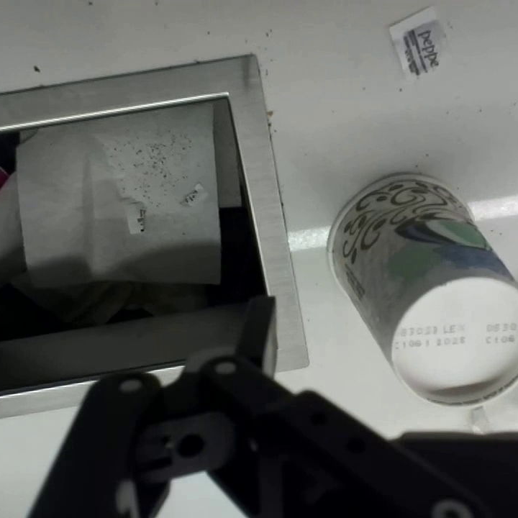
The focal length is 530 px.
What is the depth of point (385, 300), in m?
0.22
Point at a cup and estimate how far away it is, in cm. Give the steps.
Location: (429, 267)
Opposite edges: (369, 332), (493, 250)
Size in the image = √((493 - 369)² + (332 - 250)²) = 149 px
Real size ≈ 6.3 cm
Depth = focal length · real size / size in the image = 530 · 6.3 / 149 = 22.4 cm
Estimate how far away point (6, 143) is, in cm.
48.6
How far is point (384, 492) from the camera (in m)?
0.07
